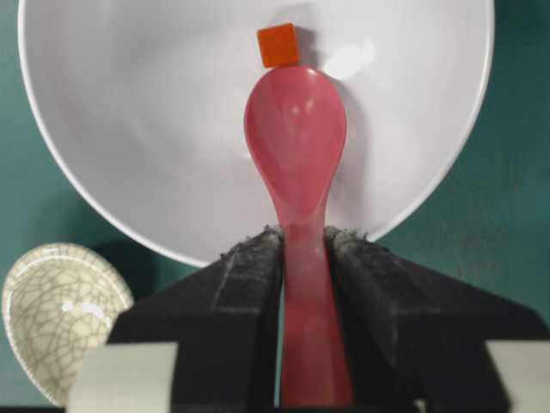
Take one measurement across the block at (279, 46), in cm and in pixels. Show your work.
Physical size ≈ 1.5 cm
Edges: (261, 50), (298, 42)
Size in pixels = √((298 − 261)² + (50 − 42)²) = 38 px
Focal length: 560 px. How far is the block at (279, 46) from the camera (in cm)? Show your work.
Depth = focal length × physical size / size in pixels = 560 × 1.5 / 38 = 22.1 cm
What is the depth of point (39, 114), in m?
0.19
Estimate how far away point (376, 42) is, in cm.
21.7
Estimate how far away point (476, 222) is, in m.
0.25
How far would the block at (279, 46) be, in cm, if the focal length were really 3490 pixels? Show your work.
Depth = focal length × physical size / size in pixels = 3490 × 1.5 / 38 = 137.8 cm
